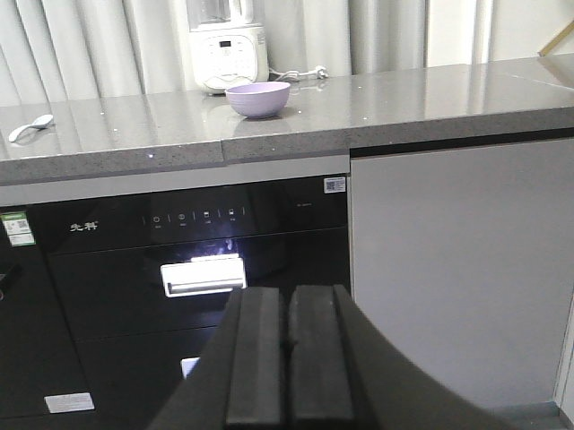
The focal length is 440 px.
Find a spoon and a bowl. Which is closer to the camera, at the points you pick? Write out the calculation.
Spoon: at (42, 121), depth ≈ 100.7 cm
Bowl: at (260, 98), depth ≈ 85.9 cm
Depths: 85.9 < 100.7
Closer to the camera: bowl
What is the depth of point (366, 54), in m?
1.362
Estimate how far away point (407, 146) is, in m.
0.824
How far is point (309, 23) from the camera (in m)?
1.333
